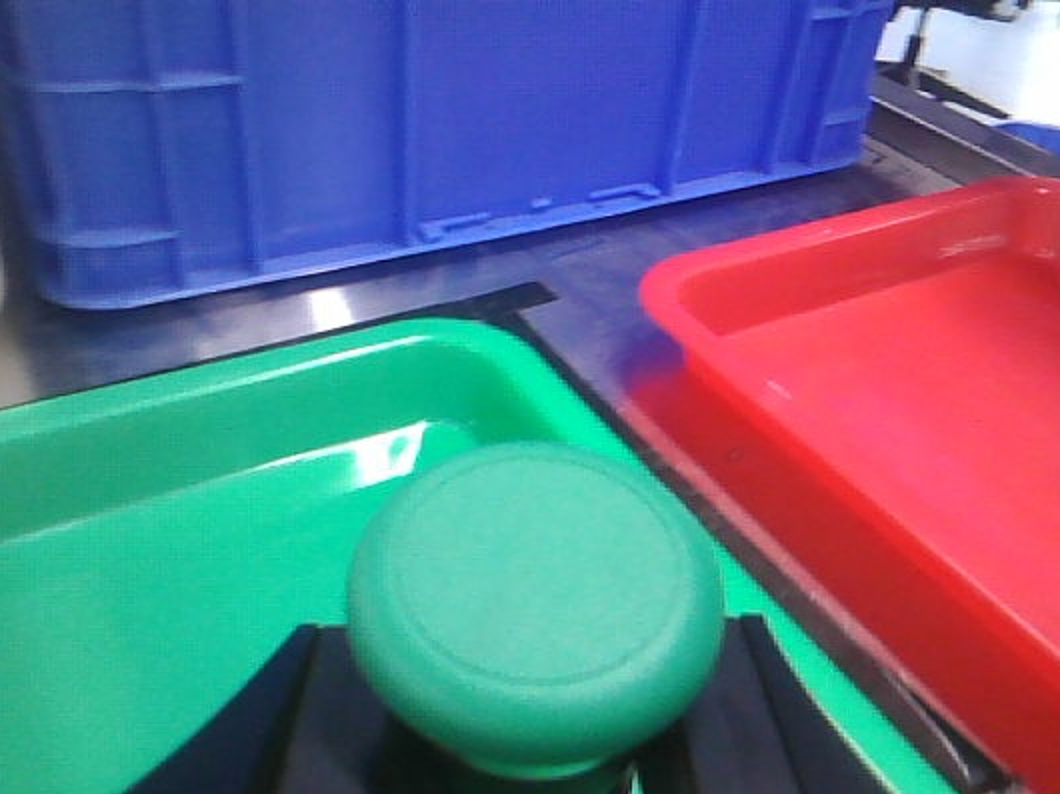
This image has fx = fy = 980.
For a two-finger grasp, how wide is the green button? Reply in plain English.
Answer: Edge to edge, the green button spans 33 mm.
